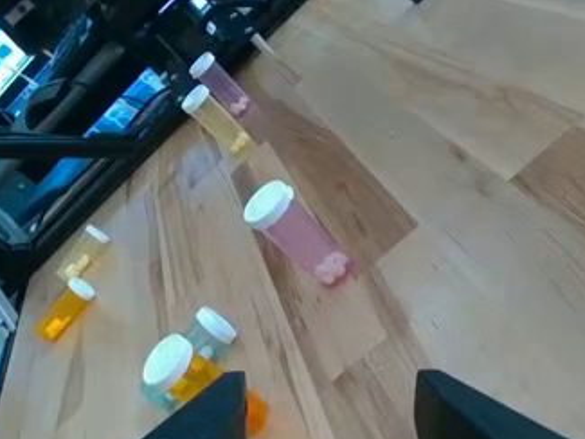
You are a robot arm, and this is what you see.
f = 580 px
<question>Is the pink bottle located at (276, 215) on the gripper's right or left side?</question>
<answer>The answer is left.</answer>
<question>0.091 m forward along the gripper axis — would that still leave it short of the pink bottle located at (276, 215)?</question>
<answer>yes</answer>
